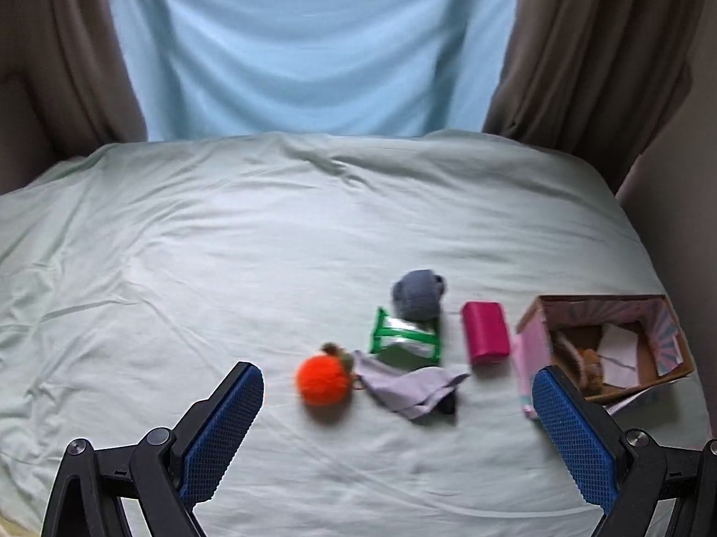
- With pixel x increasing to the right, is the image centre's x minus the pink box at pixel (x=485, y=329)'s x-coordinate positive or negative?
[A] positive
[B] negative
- B
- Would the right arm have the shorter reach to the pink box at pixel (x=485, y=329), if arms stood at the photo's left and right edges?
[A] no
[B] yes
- B
